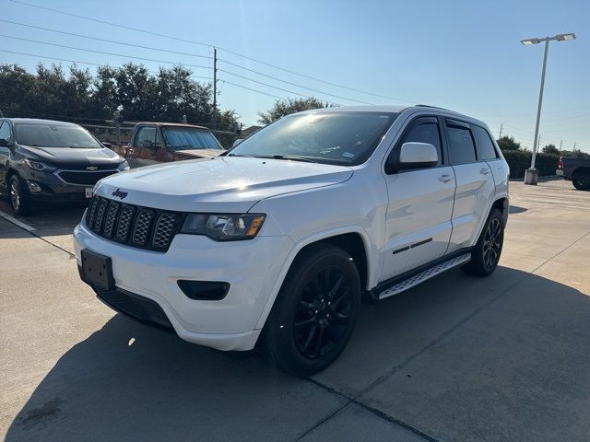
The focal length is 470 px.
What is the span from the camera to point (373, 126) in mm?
3744

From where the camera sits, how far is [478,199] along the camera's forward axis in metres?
4.81

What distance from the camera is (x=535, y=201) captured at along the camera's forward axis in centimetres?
1439

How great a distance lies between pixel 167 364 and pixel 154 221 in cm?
106

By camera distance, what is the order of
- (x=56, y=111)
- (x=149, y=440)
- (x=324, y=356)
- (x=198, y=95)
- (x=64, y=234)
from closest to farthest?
1. (x=149, y=440)
2. (x=324, y=356)
3. (x=64, y=234)
4. (x=56, y=111)
5. (x=198, y=95)

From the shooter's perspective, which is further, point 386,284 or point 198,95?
point 198,95

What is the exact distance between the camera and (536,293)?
4871 millimetres

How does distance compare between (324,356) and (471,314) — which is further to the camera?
(471,314)

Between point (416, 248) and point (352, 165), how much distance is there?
0.95 m

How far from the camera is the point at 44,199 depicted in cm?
730

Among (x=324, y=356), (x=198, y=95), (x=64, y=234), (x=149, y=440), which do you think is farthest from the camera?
(x=198, y=95)

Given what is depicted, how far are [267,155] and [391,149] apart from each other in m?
1.01

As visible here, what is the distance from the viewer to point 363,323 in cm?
392

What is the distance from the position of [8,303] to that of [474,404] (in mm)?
3813

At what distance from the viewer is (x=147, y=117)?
1964 inches

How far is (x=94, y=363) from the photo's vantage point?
122 inches

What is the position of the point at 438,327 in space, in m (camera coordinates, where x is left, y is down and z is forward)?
(-1.19, 0.89, 3.88)

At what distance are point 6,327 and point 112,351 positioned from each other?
39.7 inches

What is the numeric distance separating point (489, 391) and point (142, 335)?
246cm

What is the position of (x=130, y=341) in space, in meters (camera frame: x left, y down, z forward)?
(1.21, 0.89, 3.43)

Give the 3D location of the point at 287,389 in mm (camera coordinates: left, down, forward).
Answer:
(48, 1039, 2877)

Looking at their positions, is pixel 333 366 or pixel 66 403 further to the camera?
pixel 333 366

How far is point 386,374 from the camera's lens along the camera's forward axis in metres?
3.08
